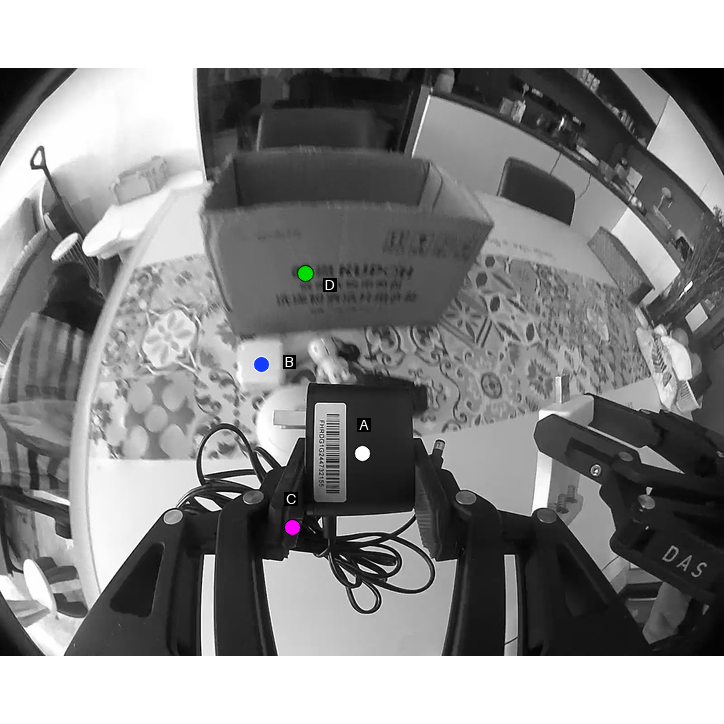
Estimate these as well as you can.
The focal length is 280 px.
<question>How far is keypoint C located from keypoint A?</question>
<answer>3.8 centimeters</answer>
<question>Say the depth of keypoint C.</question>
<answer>About 7.6 centimeters.</answer>
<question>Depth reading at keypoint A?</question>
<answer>Roughly 10.1 centimeters from the viewpoint.</answer>
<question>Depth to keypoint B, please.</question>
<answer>It's 23.7 centimeters away.</answer>
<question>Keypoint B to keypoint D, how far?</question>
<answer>About 8.9 centimeters apart.</answer>
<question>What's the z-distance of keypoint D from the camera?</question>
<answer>It's 21.2 centimeters away.</answer>
